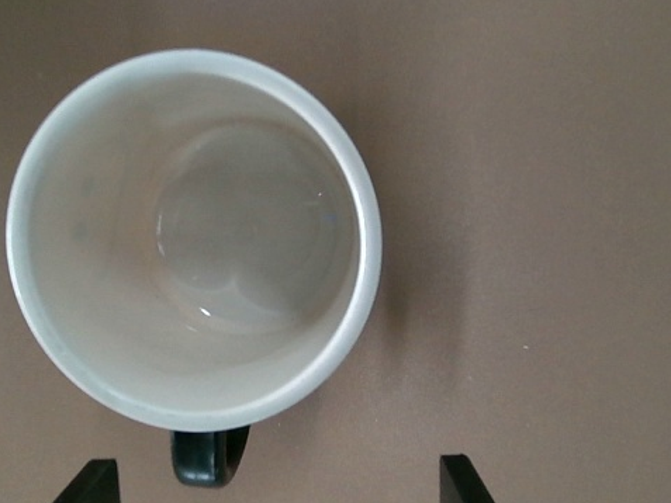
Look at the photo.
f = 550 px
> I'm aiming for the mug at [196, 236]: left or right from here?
Left
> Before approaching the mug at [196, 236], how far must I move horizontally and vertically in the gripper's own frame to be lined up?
Left: 1.5 in and up: 2.5 in
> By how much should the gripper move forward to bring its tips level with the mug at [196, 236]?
2.6 in
